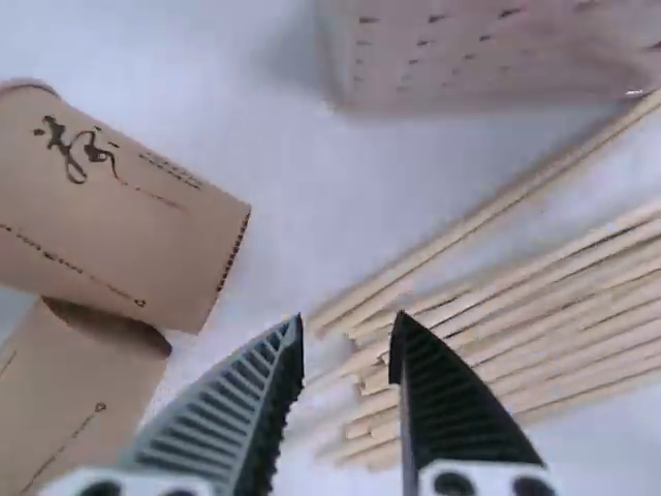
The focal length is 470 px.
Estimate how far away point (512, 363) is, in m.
0.201
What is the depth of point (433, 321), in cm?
20.2
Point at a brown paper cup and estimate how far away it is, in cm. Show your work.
Location: (111, 227)
Edge pixels: (74, 301), (128, 139)
Apparent size = √((128 − 74)² + (301 − 139)²) = 171 px
True size ≈ 5.7 cm
Distance = focal length × true size ÷ apparent size = 470 × 5.7 ÷ 171 = 15.7 cm
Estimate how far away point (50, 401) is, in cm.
16.0
